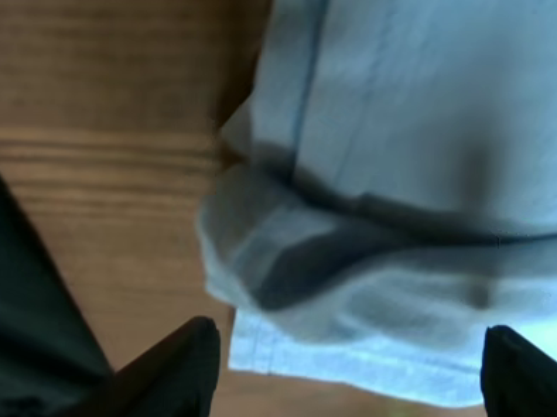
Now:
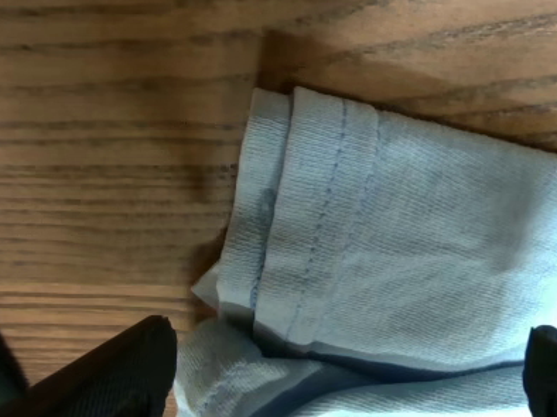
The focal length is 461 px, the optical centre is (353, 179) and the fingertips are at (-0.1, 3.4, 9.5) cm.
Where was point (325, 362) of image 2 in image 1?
[375, 220]
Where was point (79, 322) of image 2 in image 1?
[95, 181]
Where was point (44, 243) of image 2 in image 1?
[46, 76]
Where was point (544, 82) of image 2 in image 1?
out of view
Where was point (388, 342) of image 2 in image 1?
[454, 197]
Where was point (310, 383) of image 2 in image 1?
[358, 242]
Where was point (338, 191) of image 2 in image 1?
out of view
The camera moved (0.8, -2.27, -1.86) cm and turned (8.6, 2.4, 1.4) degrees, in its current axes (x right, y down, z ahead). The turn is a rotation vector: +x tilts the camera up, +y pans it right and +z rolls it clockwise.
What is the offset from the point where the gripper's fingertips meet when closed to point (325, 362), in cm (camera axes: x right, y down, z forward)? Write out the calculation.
In image 1: (375, 220)
Lens distortion: small
Without the rotation = (375, 220) rotated by (-8.6, -2.4, -1.4) degrees = (358, 291)
Parallax in y = 291 − 362 = -71 px
Pixels from centre = 291 − 179 = 112 px
Depth = (focal length × move down − pixels from centre × move ahead) / parallax = (461 × (-2.27) − 112 × (-1.86)) / (-71) = (-1046.47 − (-208.32)) / (-71) = -838.15 / (-71) = 11.8 cm
Right of the camera = (x − centre x) × depth / focal length = (325 − 353) × 11.8 / 461 = -0.7 cm
Down from the camera = (y − centre y) × depth / focal length = (362 − 179) × 11.8 / 461 = 4.7 cm
From the fingertips = (right, down, depth) − fingertips = (-0.7, 4.7, 11.8) − (-0.1, 3.4, 9.5) = (-0.6, 1.3, 2.3) cm
Between the fingers? no
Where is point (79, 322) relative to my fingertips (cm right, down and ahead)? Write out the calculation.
In image 1: (95, 181)
Lens distortion: small
Without the rotation = (95, 181) rotated by (-8.6, -2.4, -1.4) degrees = (66, 259)
Parallax in y = 259 − 322 = -63 px
Pixels from centre = 259 − 179 = 80 px
Depth = (focal length × move down − pixels from centre × move ahead) / parallax = (461 × (-2.27) − 80 × (-1.86)) / (-63) = (-1046.47 − (-148.8)) / (-63) = -897.67 / (-63) = 14.2 cm
Right of the camera = (x − centre x) × depth / focal length = (79 − 353) × 14.2 / 461 = -8.4 cm
Down from the camera = (y − centre y) × depth / focal length = (322 − 179) × 14.2 / 461 = 4.4 cm
From the fingertips = (right, down, depth) − fingertips = (-8.4, 4.4, 14.2) − (-0.1, 3.4, 9.5) = (-8.3, 1.0, 4.7) cm
Between the fingers? no
